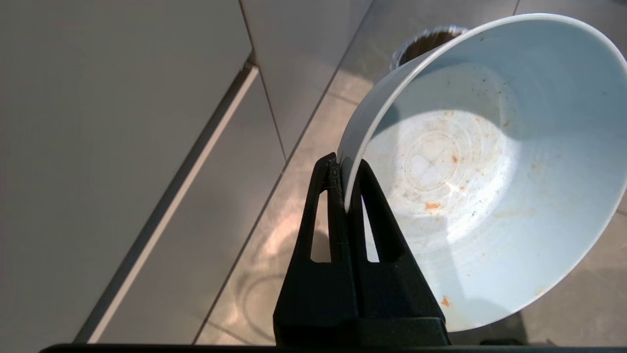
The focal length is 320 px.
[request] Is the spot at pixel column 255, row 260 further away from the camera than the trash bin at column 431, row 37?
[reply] Yes.
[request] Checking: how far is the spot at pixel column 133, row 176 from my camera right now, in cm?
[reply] About 23cm.
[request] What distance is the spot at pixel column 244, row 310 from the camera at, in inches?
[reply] About 26in.
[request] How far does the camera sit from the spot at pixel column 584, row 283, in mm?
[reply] About 660mm.
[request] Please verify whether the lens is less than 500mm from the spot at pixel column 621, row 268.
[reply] No.
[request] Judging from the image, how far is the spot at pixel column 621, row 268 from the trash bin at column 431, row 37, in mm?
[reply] About 648mm.
